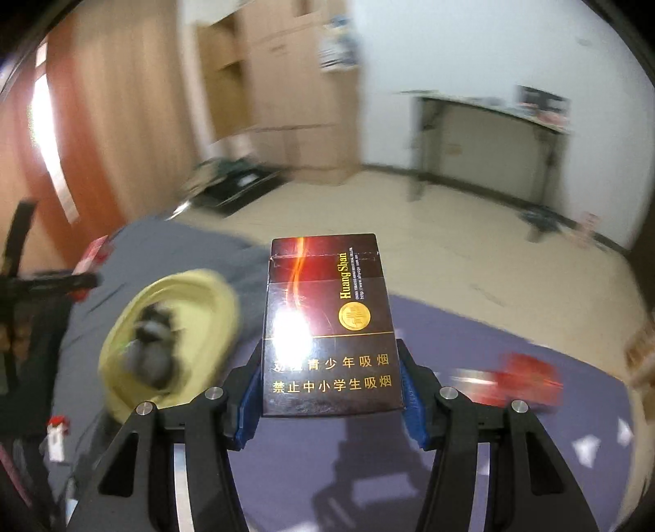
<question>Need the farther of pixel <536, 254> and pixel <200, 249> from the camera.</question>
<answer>Pixel <536, 254></answer>
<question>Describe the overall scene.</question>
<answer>A gripper holds a small printed pack above a table with a purple cover, where a yellow bowl and some red items also sit. Behind it is a room with a pale tiled floor, wooden cabinets and a narrow table against a white wall.</answer>
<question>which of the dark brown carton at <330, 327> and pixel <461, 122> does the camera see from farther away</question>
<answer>Pixel <461, 122></answer>
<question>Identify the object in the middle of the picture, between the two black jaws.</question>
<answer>It is a dark brown-red cigarette pack with gold lettering.</answer>
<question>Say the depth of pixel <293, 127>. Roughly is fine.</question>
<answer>Around 158cm</answer>
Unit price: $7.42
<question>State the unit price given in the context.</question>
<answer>$7.42</answer>
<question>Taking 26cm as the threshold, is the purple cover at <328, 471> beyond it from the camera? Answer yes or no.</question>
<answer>No</answer>
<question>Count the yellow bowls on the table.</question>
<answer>There is one yellow bowl.</answer>
